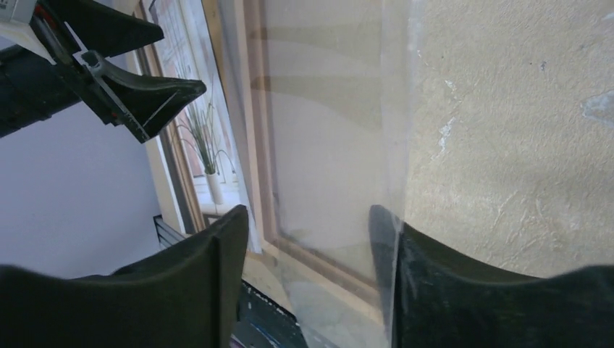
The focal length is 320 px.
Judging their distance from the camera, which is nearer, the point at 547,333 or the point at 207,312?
the point at 547,333

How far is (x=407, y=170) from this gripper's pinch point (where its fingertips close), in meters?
0.10

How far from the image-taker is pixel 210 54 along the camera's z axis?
1.213 feet

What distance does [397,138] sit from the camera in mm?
218

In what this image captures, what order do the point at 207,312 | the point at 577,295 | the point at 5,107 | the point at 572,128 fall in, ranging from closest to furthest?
the point at 577,295
the point at 207,312
the point at 572,128
the point at 5,107

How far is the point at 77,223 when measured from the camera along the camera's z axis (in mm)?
661

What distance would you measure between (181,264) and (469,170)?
17.0 cm

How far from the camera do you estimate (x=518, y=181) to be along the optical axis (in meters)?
0.17

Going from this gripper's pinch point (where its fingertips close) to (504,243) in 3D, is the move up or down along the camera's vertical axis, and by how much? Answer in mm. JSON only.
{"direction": "down", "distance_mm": 22}

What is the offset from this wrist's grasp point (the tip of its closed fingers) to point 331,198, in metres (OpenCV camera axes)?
(0.019, 0.002, 0.134)

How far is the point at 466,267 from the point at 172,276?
6.8 centimetres

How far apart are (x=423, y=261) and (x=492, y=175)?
12.5 centimetres

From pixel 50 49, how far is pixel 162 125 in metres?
0.10

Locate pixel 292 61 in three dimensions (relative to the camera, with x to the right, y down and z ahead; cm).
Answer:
(-1.7, -10.3, 27.5)

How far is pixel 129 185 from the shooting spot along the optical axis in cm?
71.8

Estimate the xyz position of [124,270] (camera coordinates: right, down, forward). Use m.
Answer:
(-0.044, 0.022, 0.074)

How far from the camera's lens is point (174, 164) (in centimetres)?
55.9

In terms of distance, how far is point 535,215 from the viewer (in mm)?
168

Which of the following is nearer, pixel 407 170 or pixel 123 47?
pixel 407 170

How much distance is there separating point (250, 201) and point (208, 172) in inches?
4.75

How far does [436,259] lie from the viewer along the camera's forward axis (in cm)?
8.2

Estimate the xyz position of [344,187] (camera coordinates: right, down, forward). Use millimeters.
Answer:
(27, 7, 269)

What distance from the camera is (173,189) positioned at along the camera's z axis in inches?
23.52

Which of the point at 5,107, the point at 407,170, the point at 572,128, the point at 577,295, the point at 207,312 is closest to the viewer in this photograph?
the point at 577,295

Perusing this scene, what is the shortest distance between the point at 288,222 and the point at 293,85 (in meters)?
0.14

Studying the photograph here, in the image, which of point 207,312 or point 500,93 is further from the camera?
point 500,93

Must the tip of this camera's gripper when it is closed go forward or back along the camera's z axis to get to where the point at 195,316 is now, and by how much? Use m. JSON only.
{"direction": "back", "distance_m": 0.071}
